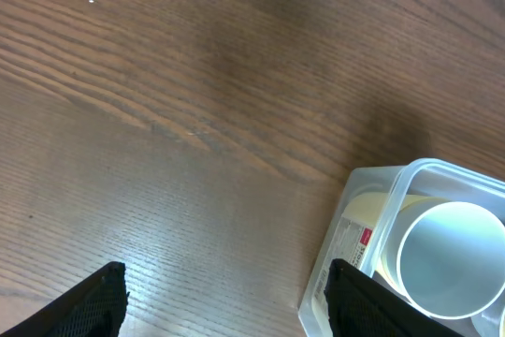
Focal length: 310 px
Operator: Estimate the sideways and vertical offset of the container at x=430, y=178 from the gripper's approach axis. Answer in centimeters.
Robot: It's 15.0 cm right and 2.7 cm down in the gripper's frame.
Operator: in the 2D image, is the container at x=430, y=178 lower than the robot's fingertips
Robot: No.
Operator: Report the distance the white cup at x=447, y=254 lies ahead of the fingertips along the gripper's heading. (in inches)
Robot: Close to 4.3 in.
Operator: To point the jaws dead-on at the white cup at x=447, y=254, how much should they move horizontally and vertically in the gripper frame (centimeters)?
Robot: It's 17.5 cm right and 8.8 cm down.
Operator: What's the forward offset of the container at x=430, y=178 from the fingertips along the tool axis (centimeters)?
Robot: The container at x=430, y=178 is 11.8 cm ahead.
